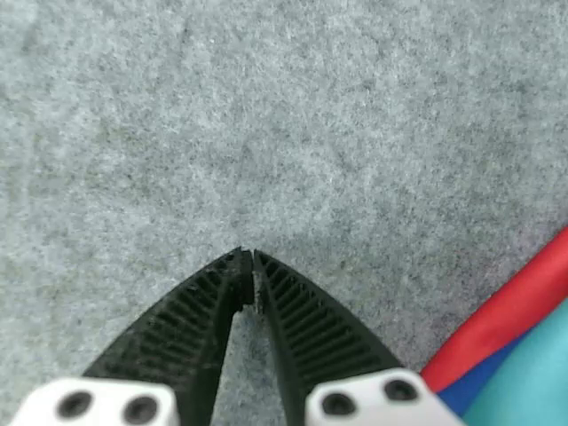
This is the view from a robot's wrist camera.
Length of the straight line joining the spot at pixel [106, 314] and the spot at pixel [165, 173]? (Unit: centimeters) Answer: approximately 4.8 centimeters
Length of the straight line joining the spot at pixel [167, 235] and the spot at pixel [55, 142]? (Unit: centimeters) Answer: approximately 4.5 centimeters
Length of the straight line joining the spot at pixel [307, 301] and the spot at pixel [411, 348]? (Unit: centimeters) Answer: approximately 5.2 centimeters
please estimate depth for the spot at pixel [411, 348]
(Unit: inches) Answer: approximately 5.3 inches
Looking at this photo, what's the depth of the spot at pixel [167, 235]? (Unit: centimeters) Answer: approximately 12.9 centimeters
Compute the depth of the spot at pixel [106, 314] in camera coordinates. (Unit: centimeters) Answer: approximately 12.6 centimeters
